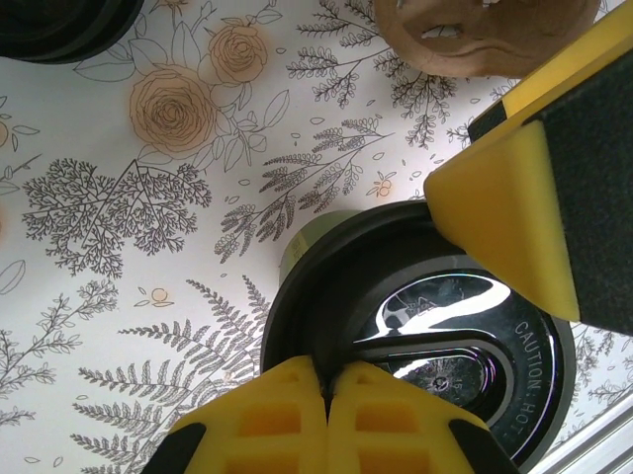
Question: Estimate depth: the lid near (x=435, y=316). I need it in centimeters. No need to be exact.
Answer: 9 centimetres.

Question: how far the lid near (x=435, y=316) from point (x=558, y=342)
I need it in centimeters. No need to be exact.
Answer: 4 centimetres.

Question: depth from camera for point (x=340, y=197)
I need it in centimeters. No need to be exact.
Answer: 20 centimetres.

Question: Please report the distance between the lens and point (x=577, y=315). I need it in centimeters. No need to be exact.
Answer: 6 centimetres.

Question: Could you estimate how far point (x=359, y=133) is from the camera? I need it in centimeters. No need to be exact.
Answer: 20 centimetres.

Question: Looking at this photo, what's the depth of point (x=558, y=342)? I need it in centimeters. No need to be exact.
Answer: 10 centimetres.

